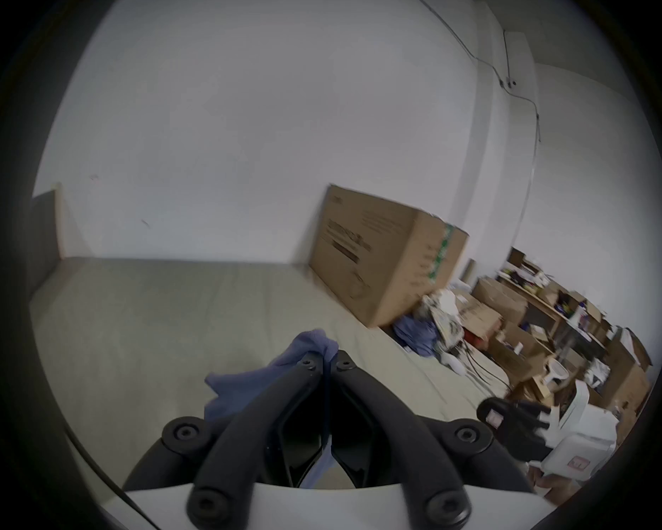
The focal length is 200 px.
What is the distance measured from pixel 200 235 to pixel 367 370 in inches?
36.06

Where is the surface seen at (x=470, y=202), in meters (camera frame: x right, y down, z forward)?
(1.446, -0.643, 1.694)

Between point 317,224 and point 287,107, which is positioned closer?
point 287,107

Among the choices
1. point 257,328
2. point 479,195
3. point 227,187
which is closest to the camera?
point 257,328

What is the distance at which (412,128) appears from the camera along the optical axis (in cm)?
115.1

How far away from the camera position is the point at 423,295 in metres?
0.878

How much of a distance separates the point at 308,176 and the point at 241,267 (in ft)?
1.914

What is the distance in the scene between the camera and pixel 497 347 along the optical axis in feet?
2.500

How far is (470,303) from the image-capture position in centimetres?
121.9

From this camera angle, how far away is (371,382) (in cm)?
7.3

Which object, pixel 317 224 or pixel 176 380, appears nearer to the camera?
pixel 176 380

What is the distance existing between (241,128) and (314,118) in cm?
37.2

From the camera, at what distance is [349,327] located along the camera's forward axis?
744 mm

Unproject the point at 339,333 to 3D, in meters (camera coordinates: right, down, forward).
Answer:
(0.031, 0.246, 0.692)

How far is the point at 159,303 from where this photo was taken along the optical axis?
1.664 ft

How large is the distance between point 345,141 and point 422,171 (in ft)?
2.528

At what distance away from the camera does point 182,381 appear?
1.076 feet

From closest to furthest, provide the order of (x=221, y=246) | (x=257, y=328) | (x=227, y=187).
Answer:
(x=257, y=328)
(x=227, y=187)
(x=221, y=246)

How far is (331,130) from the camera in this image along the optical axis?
3.022 feet

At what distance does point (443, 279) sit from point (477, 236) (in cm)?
175.5

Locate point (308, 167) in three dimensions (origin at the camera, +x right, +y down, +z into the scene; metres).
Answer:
(-0.116, -0.508, 0.969)

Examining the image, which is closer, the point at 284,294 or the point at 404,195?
the point at 284,294

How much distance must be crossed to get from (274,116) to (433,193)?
1.463 m
